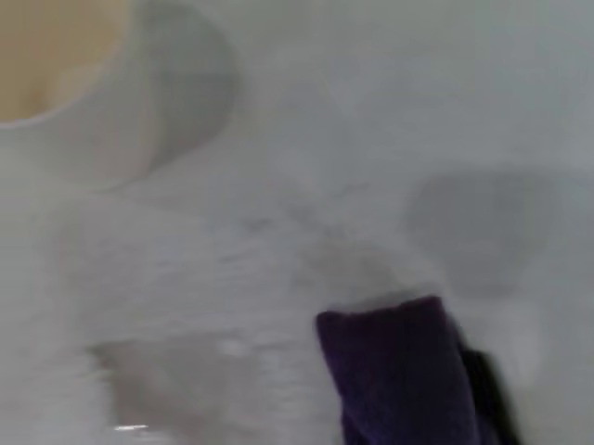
Input: distance pixel [549, 318] and pixel [494, 65]
Measure in millimeters. Answer in JSON.
Output: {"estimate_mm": 105}
Input: Camera distance of pixel [420, 165] (millimeters)? Answer in JSON.
Output: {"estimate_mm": 236}
Input: the depth at pixel [504, 368] (millimeters)? Answer in JSON.
Output: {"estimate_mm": 217}
Input: How far does the camera sit from pixel [266, 315] (millimeters)? Answer in JSON.
Output: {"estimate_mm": 223}
